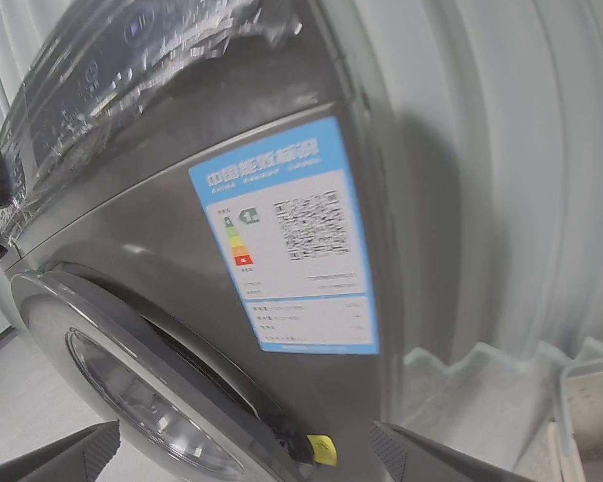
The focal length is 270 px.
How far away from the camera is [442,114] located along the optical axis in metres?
0.518

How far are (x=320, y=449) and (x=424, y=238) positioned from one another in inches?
23.80

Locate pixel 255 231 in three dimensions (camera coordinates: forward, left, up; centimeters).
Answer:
(11.9, 2.0, 0.5)

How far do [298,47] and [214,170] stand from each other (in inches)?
2.28

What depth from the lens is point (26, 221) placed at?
6.78 inches

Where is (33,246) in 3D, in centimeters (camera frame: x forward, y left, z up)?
(19.1, 27.1, 0.8)

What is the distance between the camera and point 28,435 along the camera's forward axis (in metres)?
0.632

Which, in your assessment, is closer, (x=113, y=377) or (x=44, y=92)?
(x=44, y=92)

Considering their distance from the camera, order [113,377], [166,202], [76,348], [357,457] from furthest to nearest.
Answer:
[113,377]
[76,348]
[357,457]
[166,202]

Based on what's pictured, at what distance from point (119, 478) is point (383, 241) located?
102.0cm

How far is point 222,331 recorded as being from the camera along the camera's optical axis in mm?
155

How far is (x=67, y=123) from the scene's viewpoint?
10.9 centimetres

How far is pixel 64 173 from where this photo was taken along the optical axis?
0.128 m

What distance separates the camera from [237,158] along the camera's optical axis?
106 millimetres

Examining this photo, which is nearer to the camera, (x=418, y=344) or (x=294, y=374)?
(x=294, y=374)

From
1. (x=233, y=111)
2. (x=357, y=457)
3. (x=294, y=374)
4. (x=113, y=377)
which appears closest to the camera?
(x=233, y=111)

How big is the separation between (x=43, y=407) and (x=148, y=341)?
1618mm

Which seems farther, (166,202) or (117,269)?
(117,269)

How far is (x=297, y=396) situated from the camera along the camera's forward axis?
162 millimetres

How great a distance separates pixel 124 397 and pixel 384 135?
743 millimetres

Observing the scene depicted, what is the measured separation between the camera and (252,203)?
0.113 meters

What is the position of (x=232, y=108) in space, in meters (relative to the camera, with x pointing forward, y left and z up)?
(0.098, 0.024, 0.052)

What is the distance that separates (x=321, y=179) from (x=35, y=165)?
0.195 metres
